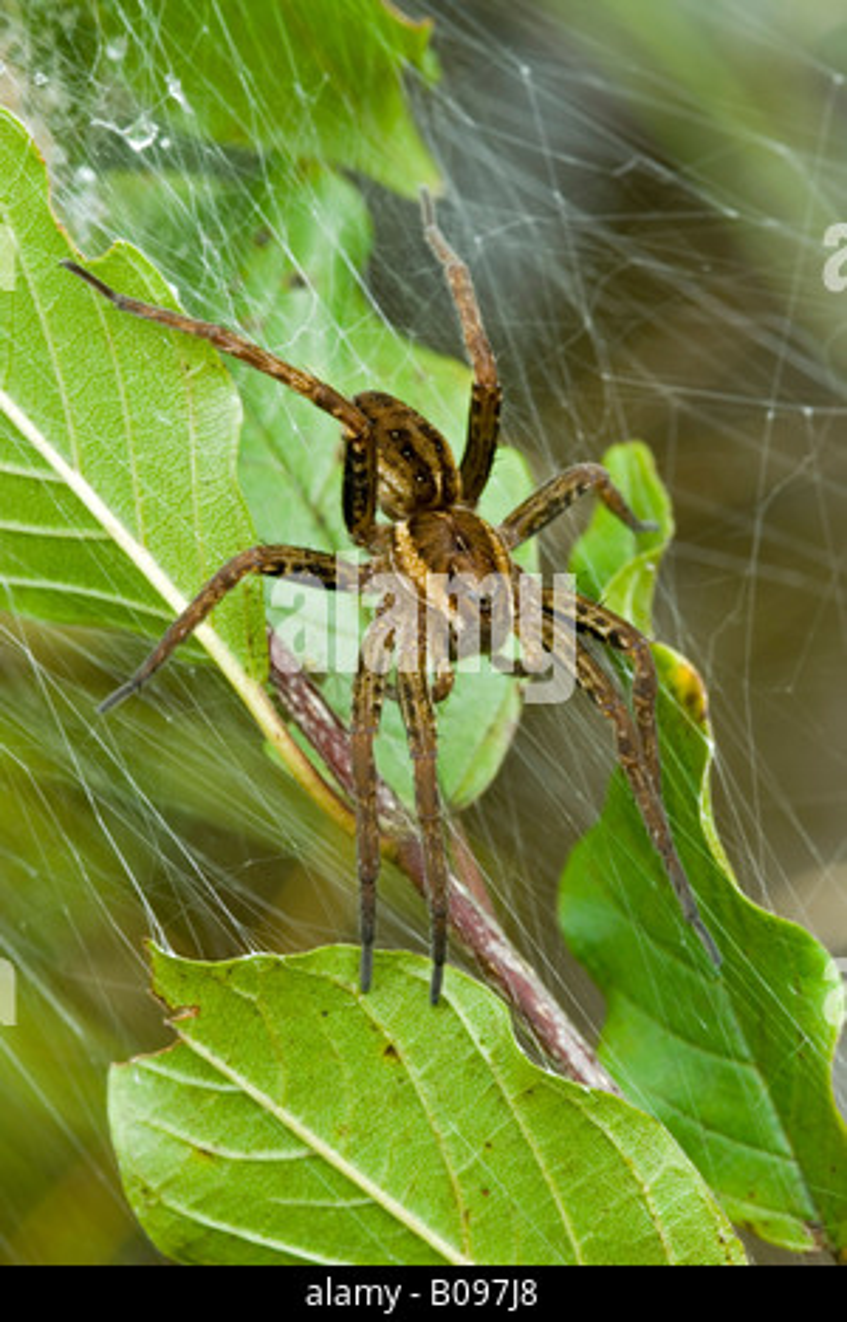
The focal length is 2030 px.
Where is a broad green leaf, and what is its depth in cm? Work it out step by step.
Position in the image: (382, 1128)
Edges: (111, 1077), (721, 1213)
Size in pixels = √((721 - 111)² + (1213 - 1077)²) = 625 px
Actual size ≈ 3.4 cm
Distance from the camera = focal length × actual size / size in pixels = 2030 × 3.4 / 625 = 11.0 cm
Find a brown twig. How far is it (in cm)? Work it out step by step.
Position in the image: (464, 882)
Edges: (272, 634), (605, 1091)
Size in pixels = √((605 - 272)² + (1091 - 634)²) = 565 px
Actual size ≈ 3.4 cm
Distance from the camera = focal length × actual size / size in pixels = 2030 × 3.4 / 565 = 12.2 cm
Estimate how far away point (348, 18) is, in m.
0.16
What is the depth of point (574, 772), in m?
0.17
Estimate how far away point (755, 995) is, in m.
0.12
